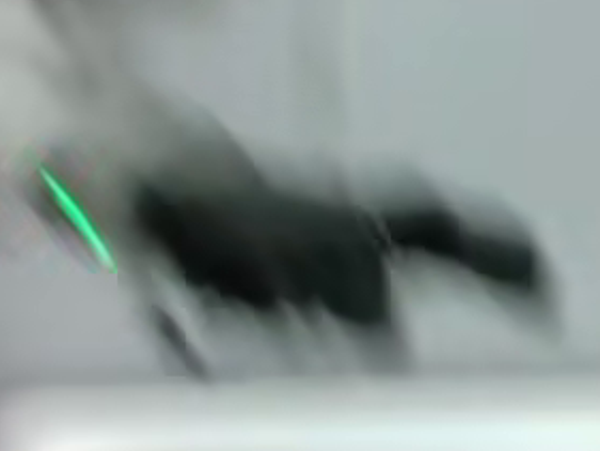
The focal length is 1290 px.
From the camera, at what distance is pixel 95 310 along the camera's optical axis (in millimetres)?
784

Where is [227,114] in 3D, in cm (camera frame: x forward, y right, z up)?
(76.3, -4.2, 6.5)

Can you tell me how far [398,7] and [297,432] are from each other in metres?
0.254

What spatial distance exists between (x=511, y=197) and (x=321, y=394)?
0.553 feet

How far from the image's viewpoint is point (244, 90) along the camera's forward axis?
29.92 inches

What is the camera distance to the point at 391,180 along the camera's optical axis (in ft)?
2.565

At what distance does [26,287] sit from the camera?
0.775 metres

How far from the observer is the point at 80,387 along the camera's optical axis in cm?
79.6

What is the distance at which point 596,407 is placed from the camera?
30.74 inches

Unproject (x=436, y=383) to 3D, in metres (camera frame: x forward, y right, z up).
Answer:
(0.807, 0.086, -0.100)

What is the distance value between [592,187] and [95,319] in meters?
0.314

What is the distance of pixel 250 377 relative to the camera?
79.8 cm

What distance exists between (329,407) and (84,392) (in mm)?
148

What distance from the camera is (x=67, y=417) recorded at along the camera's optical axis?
0.770 m

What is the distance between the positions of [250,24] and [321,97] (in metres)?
0.059

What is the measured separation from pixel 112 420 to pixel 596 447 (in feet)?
0.922

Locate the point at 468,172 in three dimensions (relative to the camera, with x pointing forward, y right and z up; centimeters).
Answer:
(78.6, 10.3, 3.3)

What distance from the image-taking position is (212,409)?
770 mm
